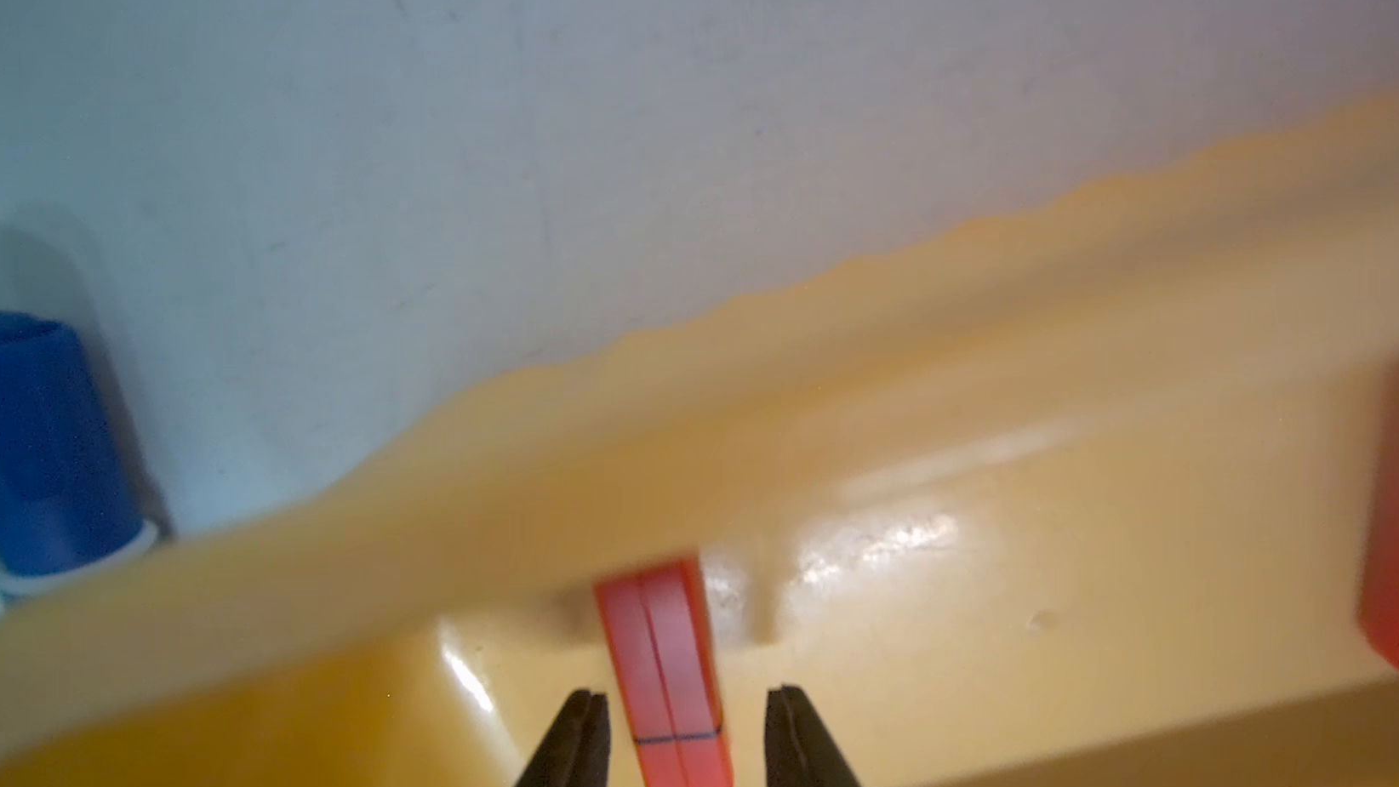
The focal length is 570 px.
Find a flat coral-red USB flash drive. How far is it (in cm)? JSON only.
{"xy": [671, 684], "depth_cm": 9.9}
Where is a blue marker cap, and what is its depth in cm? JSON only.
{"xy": [34, 445], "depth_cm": 8.1}
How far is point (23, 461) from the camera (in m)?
0.081
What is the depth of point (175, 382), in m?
0.091
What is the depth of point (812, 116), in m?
0.077
